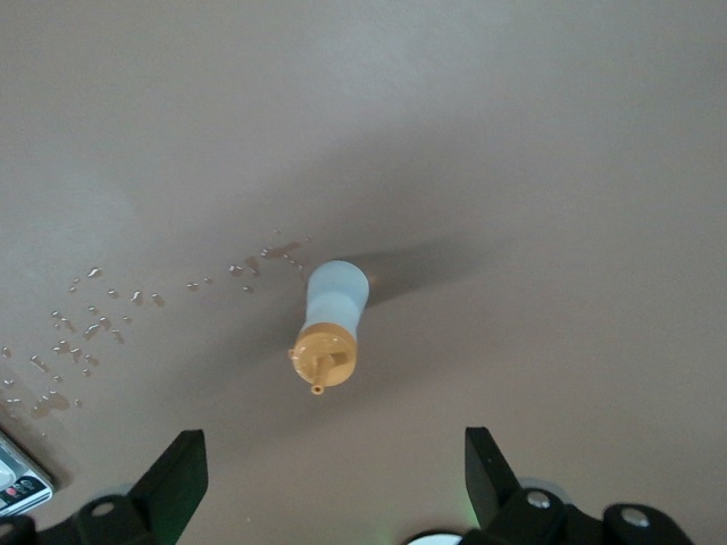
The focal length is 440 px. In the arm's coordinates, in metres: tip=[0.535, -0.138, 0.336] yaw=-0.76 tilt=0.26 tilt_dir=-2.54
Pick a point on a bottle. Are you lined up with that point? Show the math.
Bottle: pixel (324, 351)
Where the gripper would land: (369, 215)
Offset right in the image: about -0.032 m
Offset up in the image: about -0.076 m
Image right, in the arm's axes = (cos(yaw), sin(yaw)) = (cos(-0.76), sin(-0.76)) = (0.725, -0.689)
Image up, in the arm's axes = (-sin(yaw), cos(yaw)) = (0.689, 0.725)
Move = offset right * image right + offset up * image up = -0.032 * (0.725, -0.689) + (-0.076) * (0.689, 0.725) = (-0.076, -0.033) m
New position = tip + move = (0.535, -0.138) + (-0.076, -0.033) = (0.459, -0.171) m
Distance to move = sqrt((-0.076)^2 + (-0.033)^2) = 0.083 m
Lined up (within 0.02 m)? 0.083 >= 0.02, so no
